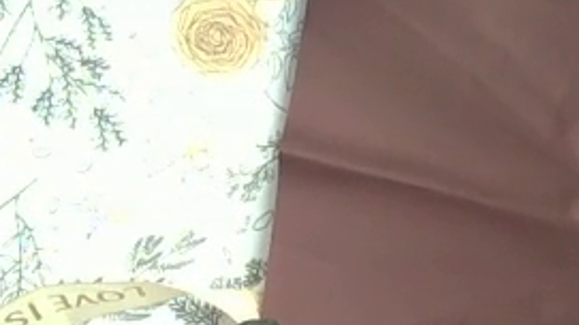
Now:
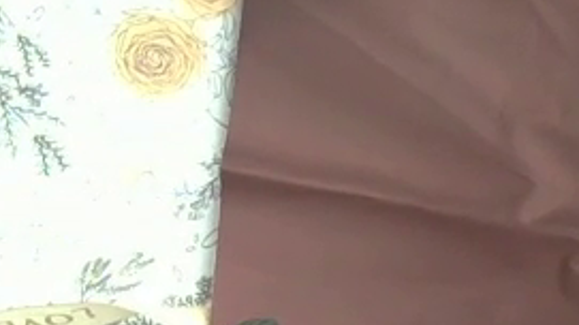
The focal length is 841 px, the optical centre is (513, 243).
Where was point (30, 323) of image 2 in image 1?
[83, 298]
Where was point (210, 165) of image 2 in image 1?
[265, 147]
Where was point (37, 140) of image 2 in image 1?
[96, 113]
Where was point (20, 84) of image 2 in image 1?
[82, 56]
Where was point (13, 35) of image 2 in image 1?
[78, 6]
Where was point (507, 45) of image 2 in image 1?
[566, 41]
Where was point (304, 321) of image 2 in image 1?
[352, 310]
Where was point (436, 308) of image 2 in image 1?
[482, 304]
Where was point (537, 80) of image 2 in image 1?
out of view
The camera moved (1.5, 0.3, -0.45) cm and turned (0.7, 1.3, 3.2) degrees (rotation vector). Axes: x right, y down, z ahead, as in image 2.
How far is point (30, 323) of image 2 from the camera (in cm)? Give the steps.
In image 1: (83, 298)
Lens distortion: small
With the camera's turn undone = (83, 298) rotated by (-0.7, -1.3, -3.2) degrees = (62, 334)
Disparity in x = 62 − 30 = 32 px
Pixels from centre = 62 − 513 = -451 px
Depth = (focal length × move right − pixels from centre × move ahead) ÷ disparity = (841 × 1.5 − (-451) × (-0.45)) ÷ 32 = (1261.5 − 202.95) ÷ 32 = 1058.55 ÷ 32 = 33.1 cm
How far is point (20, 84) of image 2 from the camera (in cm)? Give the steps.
In image 1: (82, 56)
Lens distortion: too large to triangulate
Depth by eye ≈ 33.2 cm
